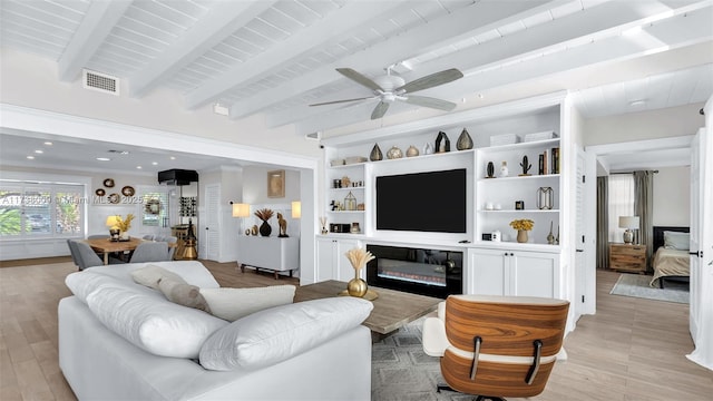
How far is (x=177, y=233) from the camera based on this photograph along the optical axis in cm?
1005

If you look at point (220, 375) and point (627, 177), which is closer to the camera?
point (220, 375)

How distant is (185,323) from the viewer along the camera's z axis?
149 cm

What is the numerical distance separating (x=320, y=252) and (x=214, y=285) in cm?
260

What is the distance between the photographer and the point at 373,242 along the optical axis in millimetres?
5316

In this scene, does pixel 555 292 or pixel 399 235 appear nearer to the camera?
pixel 555 292

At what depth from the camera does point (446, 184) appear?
4.75 meters

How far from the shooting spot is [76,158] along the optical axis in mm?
8078

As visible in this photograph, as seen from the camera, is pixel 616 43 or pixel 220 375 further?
pixel 616 43

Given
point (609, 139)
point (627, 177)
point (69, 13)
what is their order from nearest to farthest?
1. point (69, 13)
2. point (609, 139)
3. point (627, 177)

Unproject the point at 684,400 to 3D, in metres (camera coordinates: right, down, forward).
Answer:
(2.24, 1.36, 2.42)

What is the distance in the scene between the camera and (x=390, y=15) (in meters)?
2.16

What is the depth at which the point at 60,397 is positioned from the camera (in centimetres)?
239

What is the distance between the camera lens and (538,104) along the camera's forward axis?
3.80 m

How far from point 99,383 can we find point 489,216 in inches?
161

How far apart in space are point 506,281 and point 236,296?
3.13m

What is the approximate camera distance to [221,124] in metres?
4.60

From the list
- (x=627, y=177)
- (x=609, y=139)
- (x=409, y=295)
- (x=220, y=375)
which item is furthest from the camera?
(x=627, y=177)

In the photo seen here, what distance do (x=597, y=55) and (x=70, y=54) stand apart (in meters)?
4.25

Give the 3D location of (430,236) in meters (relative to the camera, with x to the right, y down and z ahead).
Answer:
(1.04, 0.51, 4.97)

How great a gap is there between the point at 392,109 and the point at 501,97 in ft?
4.17

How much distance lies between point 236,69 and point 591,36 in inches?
113

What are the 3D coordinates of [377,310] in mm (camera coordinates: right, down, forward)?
(163, 865, 2797)
